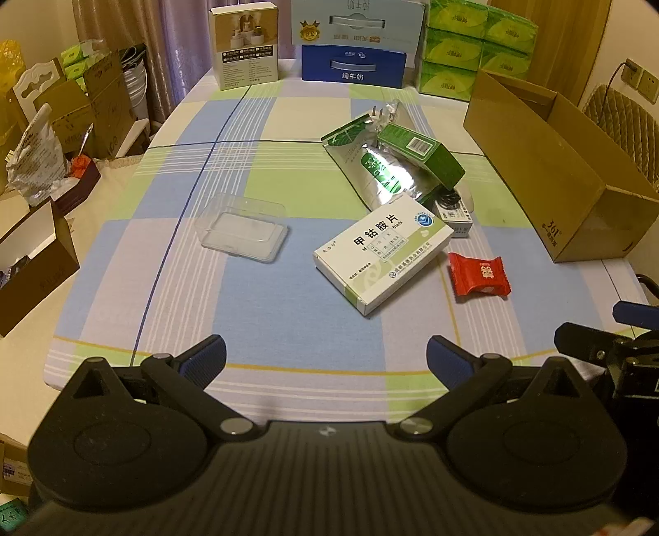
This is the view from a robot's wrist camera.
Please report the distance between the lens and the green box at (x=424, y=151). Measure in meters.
0.313 m or so.
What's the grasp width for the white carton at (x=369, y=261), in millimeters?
Around 76 mm across.
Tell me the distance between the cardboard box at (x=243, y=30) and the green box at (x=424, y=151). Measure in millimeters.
~420 mm
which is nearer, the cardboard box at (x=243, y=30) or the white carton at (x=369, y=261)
The white carton is closest.
